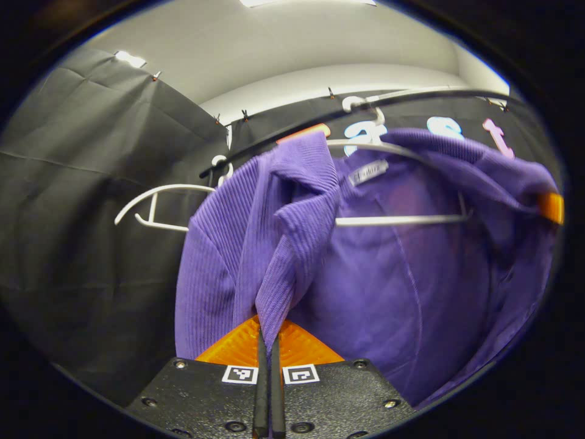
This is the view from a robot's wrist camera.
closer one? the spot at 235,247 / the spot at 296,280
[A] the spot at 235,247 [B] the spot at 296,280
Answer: B
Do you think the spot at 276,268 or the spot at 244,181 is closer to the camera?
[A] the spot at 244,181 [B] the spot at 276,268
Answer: B
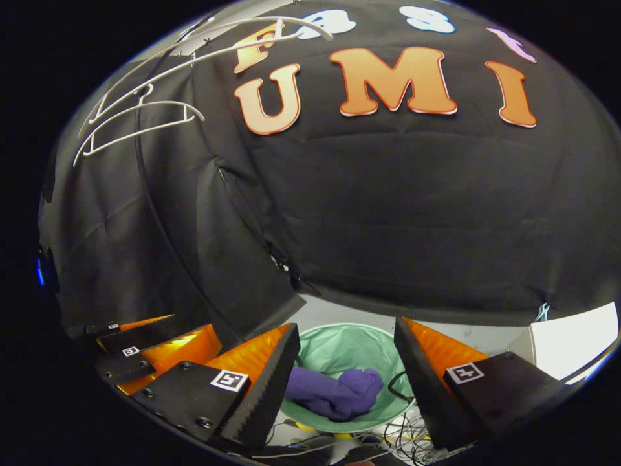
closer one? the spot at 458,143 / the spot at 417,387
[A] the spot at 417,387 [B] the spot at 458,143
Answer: A
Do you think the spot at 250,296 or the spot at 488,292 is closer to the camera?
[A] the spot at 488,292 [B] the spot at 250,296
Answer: A
